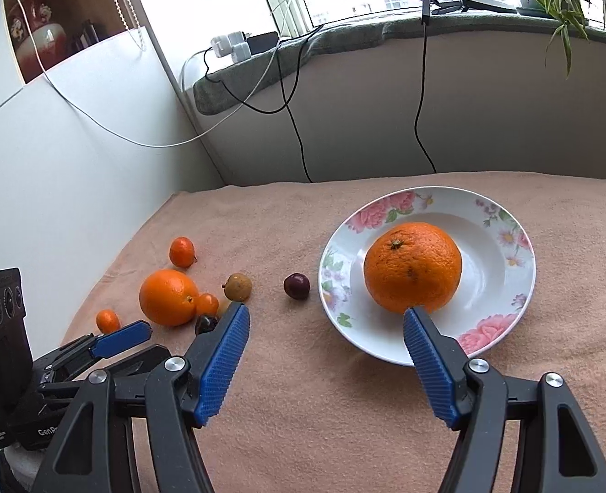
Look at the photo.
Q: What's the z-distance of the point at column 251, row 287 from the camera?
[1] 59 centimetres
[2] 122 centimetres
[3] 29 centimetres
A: 3
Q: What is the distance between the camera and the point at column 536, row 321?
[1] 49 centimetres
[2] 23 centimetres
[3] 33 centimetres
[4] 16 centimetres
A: 4
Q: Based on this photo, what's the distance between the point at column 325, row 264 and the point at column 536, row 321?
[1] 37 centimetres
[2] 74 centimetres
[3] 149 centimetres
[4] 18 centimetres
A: 4
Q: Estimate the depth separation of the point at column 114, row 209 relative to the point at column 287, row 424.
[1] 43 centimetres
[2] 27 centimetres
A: 2
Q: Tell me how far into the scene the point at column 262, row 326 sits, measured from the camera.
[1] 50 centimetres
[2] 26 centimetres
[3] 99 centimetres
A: 2
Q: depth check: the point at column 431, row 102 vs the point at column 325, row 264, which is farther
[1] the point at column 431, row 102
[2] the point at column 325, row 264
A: 1
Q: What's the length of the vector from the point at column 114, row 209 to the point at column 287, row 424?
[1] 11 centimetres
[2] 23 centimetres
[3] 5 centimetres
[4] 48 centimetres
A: 4
